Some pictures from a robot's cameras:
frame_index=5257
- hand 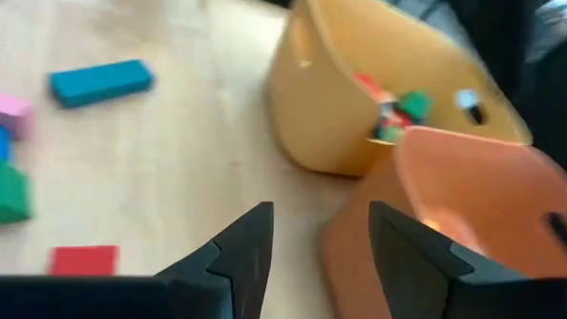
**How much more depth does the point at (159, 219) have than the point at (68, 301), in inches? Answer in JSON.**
{"estimate_in": 7.1}

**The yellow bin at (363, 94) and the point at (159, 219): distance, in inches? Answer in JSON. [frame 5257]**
{"estimate_in": 6.6}

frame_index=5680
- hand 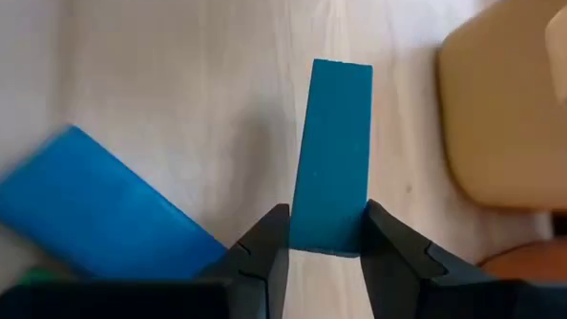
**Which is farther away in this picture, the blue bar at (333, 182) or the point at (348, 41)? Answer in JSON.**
{"estimate": "point at (348, 41)"}

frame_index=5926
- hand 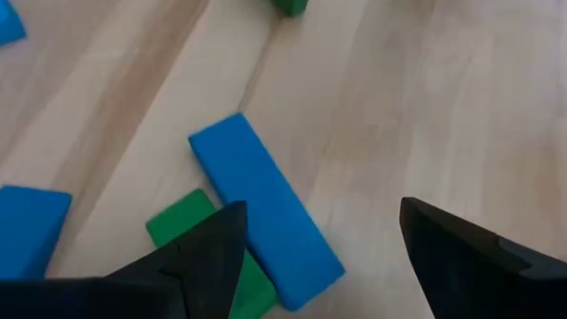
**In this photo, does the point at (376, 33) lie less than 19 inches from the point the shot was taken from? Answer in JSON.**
{"estimate": true}

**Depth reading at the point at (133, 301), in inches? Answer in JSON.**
{"estimate_in": 1.8}

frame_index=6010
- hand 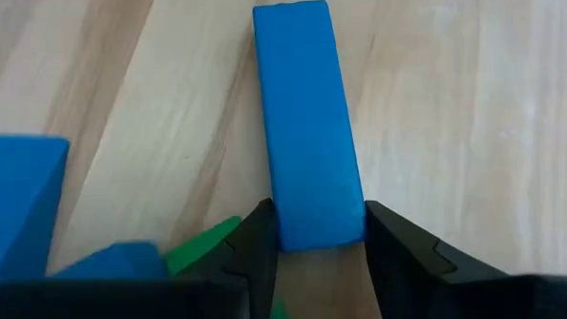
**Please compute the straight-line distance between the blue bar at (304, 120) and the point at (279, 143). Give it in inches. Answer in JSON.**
{"estimate_in": 0.4}

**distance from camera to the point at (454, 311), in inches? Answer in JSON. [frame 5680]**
{"estimate_in": 1.9}

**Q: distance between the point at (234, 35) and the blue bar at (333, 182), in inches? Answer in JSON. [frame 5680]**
{"estimate_in": 3.3}

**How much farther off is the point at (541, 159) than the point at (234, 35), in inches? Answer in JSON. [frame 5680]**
{"estimate_in": 1.7}

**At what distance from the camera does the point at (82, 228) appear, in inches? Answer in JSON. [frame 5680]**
{"estimate_in": 3.3}

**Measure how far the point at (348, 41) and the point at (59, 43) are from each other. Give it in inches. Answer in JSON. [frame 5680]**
{"estimate_in": 5.8}

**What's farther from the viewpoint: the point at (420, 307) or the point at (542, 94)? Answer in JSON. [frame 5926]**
{"estimate": "point at (542, 94)"}

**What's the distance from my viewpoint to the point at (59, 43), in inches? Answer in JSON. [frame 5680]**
{"estimate_in": 3.9}

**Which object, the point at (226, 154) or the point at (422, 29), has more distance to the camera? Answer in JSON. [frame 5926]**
{"estimate": "point at (422, 29)"}

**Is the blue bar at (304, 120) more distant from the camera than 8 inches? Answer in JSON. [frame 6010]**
{"estimate": false}

